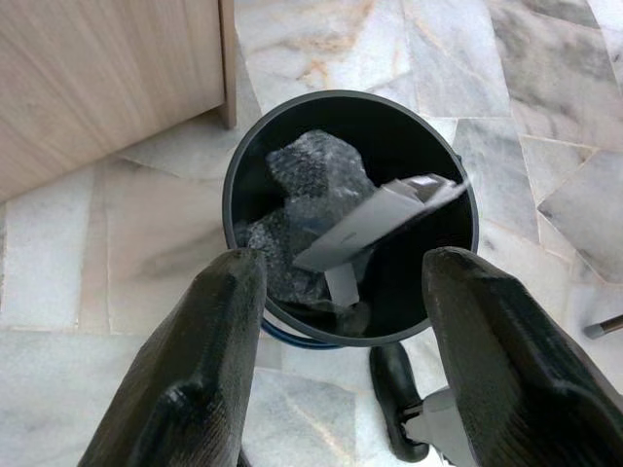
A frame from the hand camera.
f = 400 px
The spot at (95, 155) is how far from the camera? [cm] Looks like 56.8 cm.
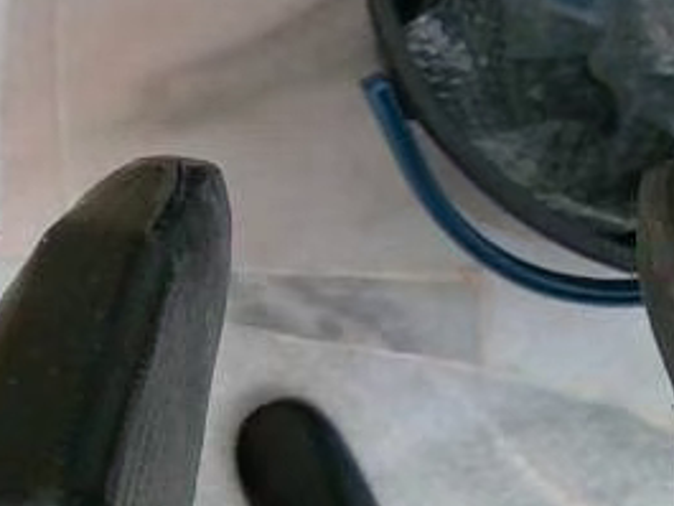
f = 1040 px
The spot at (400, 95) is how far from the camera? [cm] Looks like 39.3 cm.
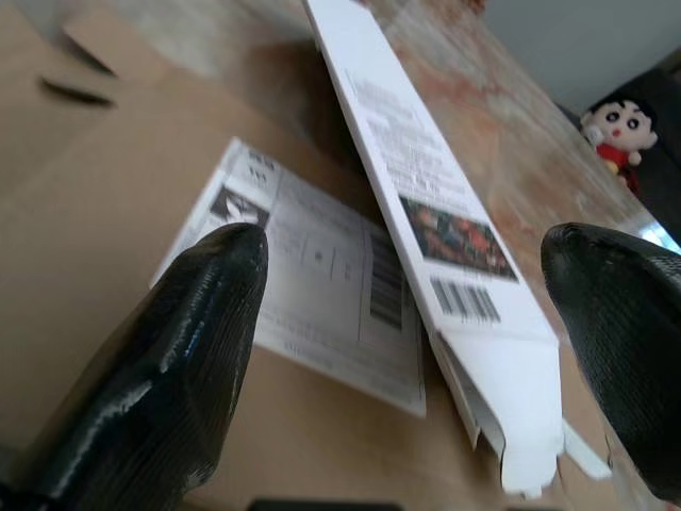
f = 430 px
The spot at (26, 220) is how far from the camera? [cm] Looks like 10.3 cm.
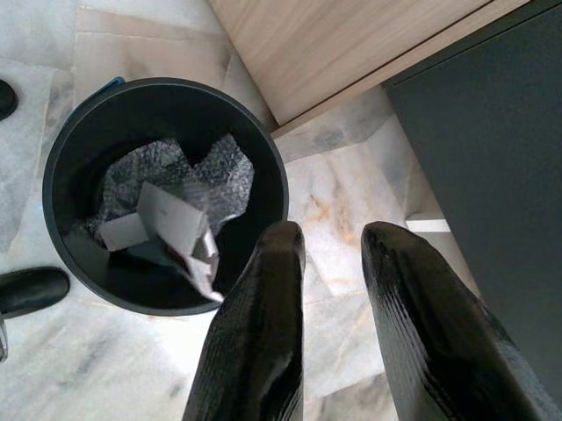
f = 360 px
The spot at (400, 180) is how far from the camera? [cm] Looks like 96.0 cm.
